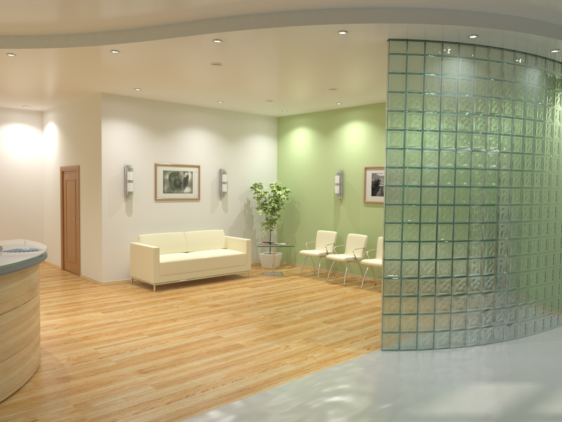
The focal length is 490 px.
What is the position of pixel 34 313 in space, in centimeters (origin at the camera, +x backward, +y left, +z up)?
(-453, 230, -95)

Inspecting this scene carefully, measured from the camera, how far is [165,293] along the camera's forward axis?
26.3ft

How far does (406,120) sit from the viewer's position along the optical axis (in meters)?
5.20

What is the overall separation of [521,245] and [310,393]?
3227mm

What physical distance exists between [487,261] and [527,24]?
253 centimetres

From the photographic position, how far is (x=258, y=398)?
4106 mm

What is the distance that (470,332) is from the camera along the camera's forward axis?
5501 millimetres

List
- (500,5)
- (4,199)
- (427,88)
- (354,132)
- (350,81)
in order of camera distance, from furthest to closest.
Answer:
(4,199)
(354,132)
(350,81)
(427,88)
(500,5)

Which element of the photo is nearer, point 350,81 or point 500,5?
point 500,5

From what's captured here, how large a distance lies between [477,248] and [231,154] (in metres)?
6.06

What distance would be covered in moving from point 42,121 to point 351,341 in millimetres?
8671

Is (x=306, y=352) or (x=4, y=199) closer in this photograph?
(x=306, y=352)

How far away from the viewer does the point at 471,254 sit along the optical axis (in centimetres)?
545

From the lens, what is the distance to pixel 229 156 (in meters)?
10.3

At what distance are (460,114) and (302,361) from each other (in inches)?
124

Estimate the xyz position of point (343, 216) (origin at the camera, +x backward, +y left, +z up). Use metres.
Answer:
(-9.79, -1.25, -0.10)

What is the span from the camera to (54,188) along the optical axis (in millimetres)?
10315

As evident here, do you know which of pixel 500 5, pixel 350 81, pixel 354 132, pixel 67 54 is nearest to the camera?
pixel 500 5

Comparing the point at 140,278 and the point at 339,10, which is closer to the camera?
the point at 339,10

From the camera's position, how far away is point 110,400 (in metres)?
4.02

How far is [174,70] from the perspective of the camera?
262 inches

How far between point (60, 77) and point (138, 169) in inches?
85.7

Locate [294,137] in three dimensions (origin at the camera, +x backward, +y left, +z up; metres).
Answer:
(-10.77, -0.30, 1.62)
